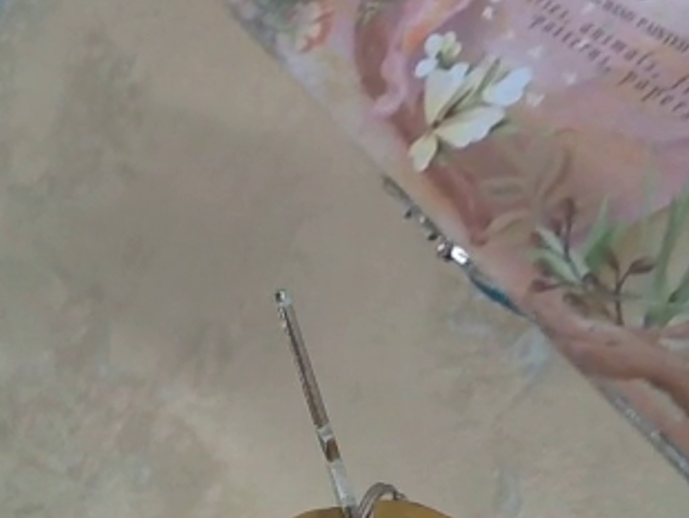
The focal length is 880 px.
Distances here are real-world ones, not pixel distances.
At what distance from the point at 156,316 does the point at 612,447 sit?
22.3cm

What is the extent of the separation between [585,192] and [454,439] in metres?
0.122

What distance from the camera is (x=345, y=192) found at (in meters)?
0.341

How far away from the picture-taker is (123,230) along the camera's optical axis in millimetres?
436

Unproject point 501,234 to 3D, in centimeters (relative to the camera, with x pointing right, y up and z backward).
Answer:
(3.2, 0.5, -17.9)

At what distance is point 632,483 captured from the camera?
23.0 cm

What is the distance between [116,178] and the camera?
0.457 metres

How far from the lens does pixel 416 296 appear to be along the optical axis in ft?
0.981

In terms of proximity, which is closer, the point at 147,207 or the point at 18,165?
the point at 147,207

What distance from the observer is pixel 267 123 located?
1.276ft

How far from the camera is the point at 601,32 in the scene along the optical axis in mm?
179

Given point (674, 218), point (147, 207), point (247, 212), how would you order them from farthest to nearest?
point (147, 207), point (247, 212), point (674, 218)

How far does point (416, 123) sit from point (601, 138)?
4.9cm

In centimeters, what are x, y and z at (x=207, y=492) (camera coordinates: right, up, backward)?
(-5.1, -8.8, -33.3)

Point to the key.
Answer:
(307, 374)

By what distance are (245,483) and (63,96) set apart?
0.308 meters

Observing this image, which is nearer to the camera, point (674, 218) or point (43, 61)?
point (674, 218)

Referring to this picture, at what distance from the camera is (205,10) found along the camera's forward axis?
0.458 m
